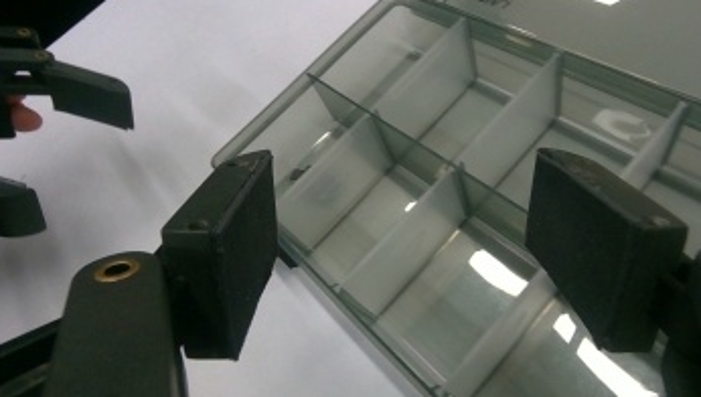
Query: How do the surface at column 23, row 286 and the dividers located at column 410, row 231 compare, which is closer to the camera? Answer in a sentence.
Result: Of the surface at column 23, row 286 and the dividers located at column 410, row 231, the lower depth value goes to the dividers located at column 410, row 231.
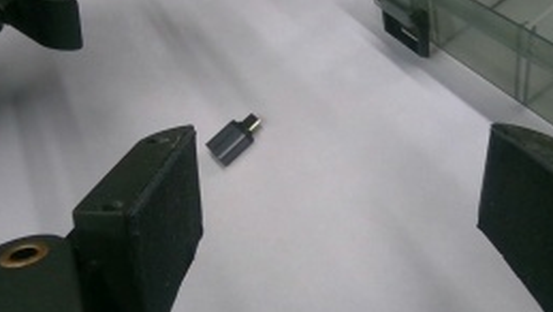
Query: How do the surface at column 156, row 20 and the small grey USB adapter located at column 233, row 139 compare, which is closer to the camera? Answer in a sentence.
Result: Of the surface at column 156, row 20 and the small grey USB adapter located at column 233, row 139, the lower depth value goes to the small grey USB adapter located at column 233, row 139.
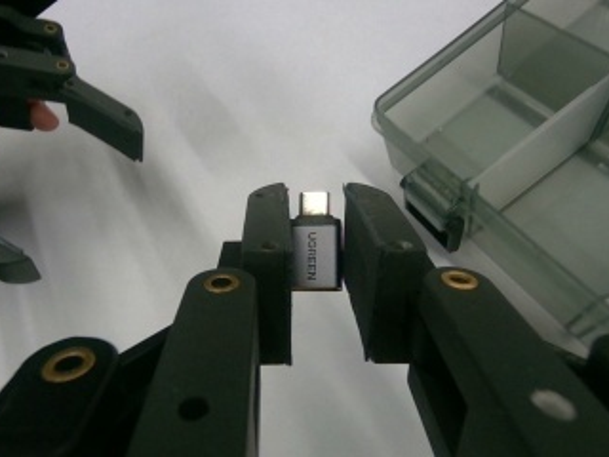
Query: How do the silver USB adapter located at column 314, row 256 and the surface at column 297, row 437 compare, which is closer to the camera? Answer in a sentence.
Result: Of the silver USB adapter located at column 314, row 256 and the surface at column 297, row 437, the lower depth value goes to the silver USB adapter located at column 314, row 256.
